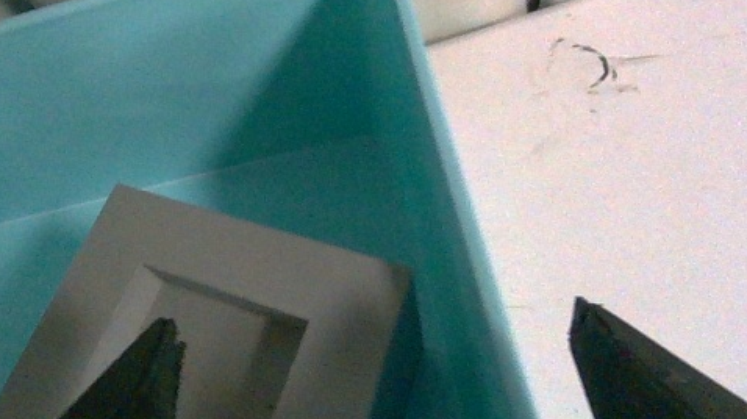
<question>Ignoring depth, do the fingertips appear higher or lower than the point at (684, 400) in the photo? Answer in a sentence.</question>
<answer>The fingertips are higher in the photo.</answer>
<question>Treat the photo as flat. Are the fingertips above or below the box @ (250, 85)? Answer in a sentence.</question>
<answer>In the photo, the fingertips are below the box @ (250, 85).</answer>
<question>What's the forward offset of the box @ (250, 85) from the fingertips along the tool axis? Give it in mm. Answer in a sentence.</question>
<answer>The box @ (250, 85) lies ahead of the gripper tips, along the gripper axis, by 146 mm.</answer>
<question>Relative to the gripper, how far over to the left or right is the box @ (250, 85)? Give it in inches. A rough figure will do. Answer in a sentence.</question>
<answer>The lateral shift required before the jaws line up with the box @ (250, 85) is 1 in to the left.</answer>
